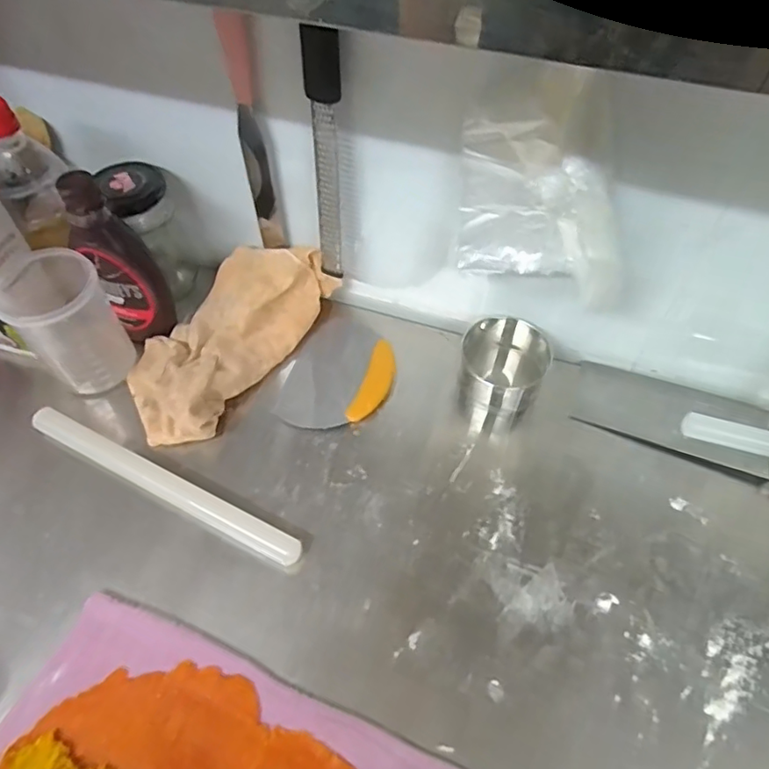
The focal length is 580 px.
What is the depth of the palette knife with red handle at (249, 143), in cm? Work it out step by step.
Opposite edges: (228, 10), (279, 247)
Real size ≈ 25.3 cm
Size in the image = sqrt((279 - 228)^2 + (247 - 10)^2) = 242 px
Depth = focal length * real size / size in the image = 580 * 25.3 / 242 = 60.6 cm
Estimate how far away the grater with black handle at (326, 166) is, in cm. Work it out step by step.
Opposite edges: (318, 26), (339, 278)
Real size ≈ 24.6 cm
Size in the image = sqrt((339 - 318)^2 + (278 - 26)^2) = 253 px
Depth = focal length * real size / size in the image = 580 * 24.6 / 253 = 56.4 cm
